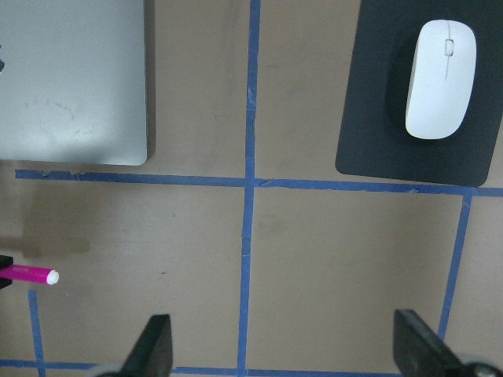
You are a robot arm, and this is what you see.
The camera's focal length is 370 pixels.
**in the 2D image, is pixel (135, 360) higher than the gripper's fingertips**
No

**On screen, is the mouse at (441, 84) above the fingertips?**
Yes

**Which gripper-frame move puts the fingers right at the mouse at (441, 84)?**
Right by 165 millimeters, up by 135 millimeters, forward by 201 millimeters

